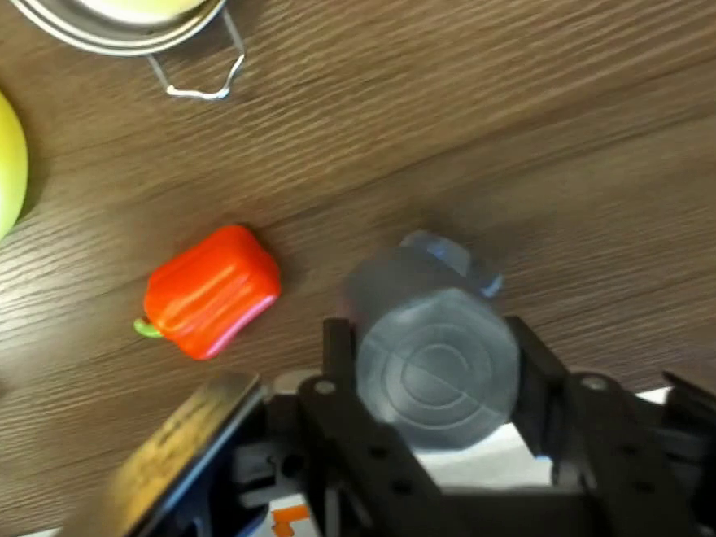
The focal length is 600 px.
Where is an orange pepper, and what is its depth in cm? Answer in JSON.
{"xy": [213, 291], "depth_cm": 25.5}
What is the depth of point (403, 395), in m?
0.154
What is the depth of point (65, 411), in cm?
33.8
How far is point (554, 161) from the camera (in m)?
0.253
